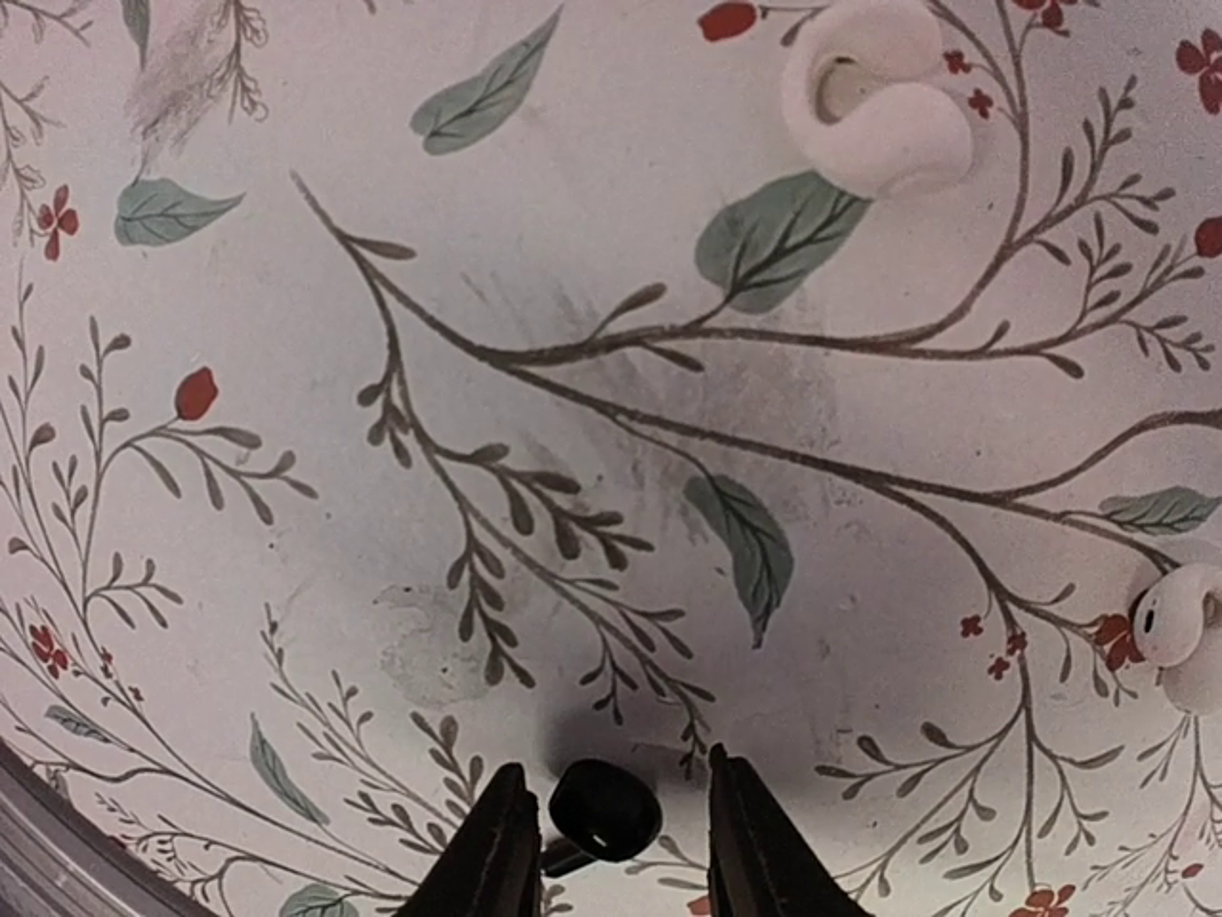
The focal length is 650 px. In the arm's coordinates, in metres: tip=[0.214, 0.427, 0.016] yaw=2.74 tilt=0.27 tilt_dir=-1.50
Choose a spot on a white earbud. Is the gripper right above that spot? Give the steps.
White earbud: pixel (884, 134)
Where the gripper would land: (625, 771)
Offset right in the picture ~ 0.033 m
Offset up in the picture ~ 0.092 m
Picture right, in the arm's axes = (cos(yaw), sin(yaw)) = (cos(2.74), sin(2.74)) = (-0.920, 0.391)
Picture up, in the arm's axes = (-sin(yaw), cos(yaw)) = (-0.391, -0.920)
Move = offset right * picture right + offset up * picture up = 0.033 * (-0.920, 0.391) + 0.092 * (-0.391, -0.920) = (-0.066, -0.072) m
Target = tip + move = (0.214, 0.427) + (-0.066, -0.072) = (0.148, 0.355) m
Length of the move = sqrt((-0.066)**2 + (-0.072)**2) = 0.098 m
Lined up (within 0.02 m)? 0.098 >= 0.02, so no
